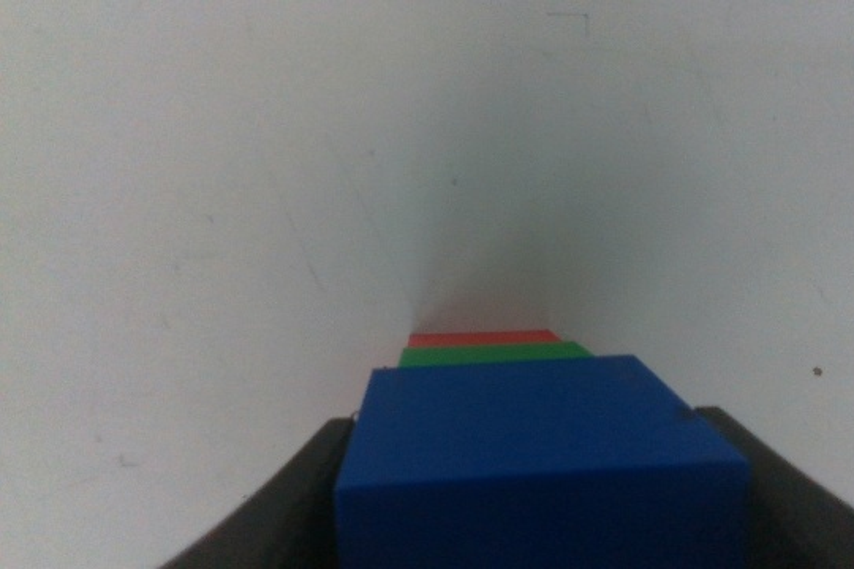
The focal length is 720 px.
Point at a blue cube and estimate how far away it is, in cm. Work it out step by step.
Location: (530, 463)
Edge pixels: (343, 462), (743, 461)
Apparent size = √((743 − 343)² + (462 − 461)²) = 400 px
Physical size ≈ 5.6 cm
Distance from the camera = focal length × physical size / apparent size = 720 × 5.6 / 400 = 10.1 cm
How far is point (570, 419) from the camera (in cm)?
12.0
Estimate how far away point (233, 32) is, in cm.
23.8
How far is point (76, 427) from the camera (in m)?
0.241
